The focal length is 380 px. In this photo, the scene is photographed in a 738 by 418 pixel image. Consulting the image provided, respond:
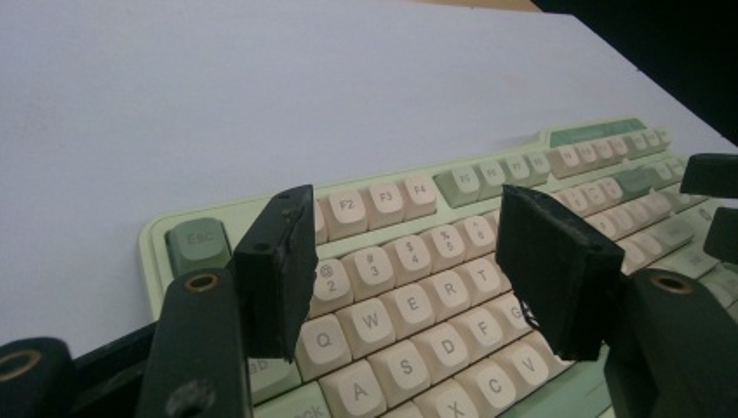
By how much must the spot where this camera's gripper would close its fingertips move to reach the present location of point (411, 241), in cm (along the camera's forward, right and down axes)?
(4.5, 0.8, 1.1)

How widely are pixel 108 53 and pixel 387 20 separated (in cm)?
23.1

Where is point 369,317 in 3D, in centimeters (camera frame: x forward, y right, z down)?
(13.5, 0.0, 3.9)

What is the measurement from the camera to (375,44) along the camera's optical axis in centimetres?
31.8

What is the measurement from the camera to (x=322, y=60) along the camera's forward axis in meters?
0.282

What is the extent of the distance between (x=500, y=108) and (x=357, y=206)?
21.3 centimetres

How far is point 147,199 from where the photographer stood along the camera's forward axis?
0.173 m

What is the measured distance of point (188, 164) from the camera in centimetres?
19.1

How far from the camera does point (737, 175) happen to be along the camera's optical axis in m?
0.198

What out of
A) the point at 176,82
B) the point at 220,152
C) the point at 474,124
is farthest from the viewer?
the point at 474,124

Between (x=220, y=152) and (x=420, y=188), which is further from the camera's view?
(x=220, y=152)

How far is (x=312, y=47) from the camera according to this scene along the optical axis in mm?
288

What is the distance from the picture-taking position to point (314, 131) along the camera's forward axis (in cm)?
23.3

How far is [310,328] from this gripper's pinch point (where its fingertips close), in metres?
0.050

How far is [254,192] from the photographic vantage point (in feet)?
0.633

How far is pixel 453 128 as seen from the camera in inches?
10.98

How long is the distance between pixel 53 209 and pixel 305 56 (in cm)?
18.6

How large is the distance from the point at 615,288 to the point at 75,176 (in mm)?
206

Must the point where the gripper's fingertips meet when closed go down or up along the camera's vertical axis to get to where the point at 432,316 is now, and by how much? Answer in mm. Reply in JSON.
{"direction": "down", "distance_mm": 39}

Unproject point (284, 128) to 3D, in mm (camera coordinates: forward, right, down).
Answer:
(227, -51, -49)

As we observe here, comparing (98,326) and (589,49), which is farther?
(589,49)

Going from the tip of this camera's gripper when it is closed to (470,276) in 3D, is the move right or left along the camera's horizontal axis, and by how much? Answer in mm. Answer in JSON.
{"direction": "right", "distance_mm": 33}

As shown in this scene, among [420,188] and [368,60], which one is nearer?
[420,188]

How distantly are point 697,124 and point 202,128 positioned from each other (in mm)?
511

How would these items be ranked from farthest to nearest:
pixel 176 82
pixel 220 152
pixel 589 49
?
pixel 589 49 → pixel 176 82 → pixel 220 152

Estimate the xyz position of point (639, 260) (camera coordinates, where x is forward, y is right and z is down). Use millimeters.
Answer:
(200, 145, 27)

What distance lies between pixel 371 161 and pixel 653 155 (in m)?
0.212
